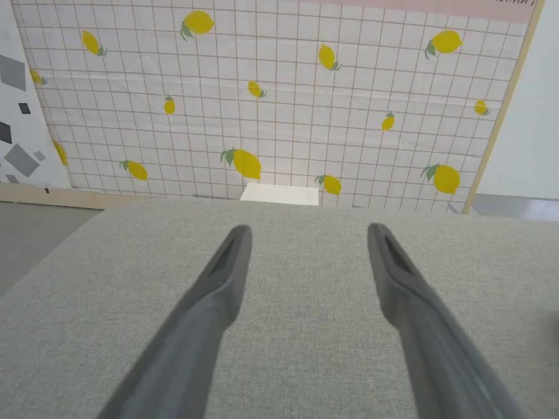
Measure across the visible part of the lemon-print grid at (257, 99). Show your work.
Real size ≈ 123.1 cm
Edges: (39, 87), (496, 114)
Size in the image = sqrt((496 - 39)^2 + (114 - 87)^2) = 458 px
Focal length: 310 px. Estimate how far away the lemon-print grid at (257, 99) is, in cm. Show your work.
Depth = focal length * real size / size in the image = 310 * 123.1 / 458 = 83.3 cm
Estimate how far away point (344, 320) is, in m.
0.242
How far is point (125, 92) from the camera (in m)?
0.807
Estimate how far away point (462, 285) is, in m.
0.276
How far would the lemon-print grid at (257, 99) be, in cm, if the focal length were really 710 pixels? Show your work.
Depth = focal length * real size / size in the image = 710 * 123.1 / 458 = 190.8 cm
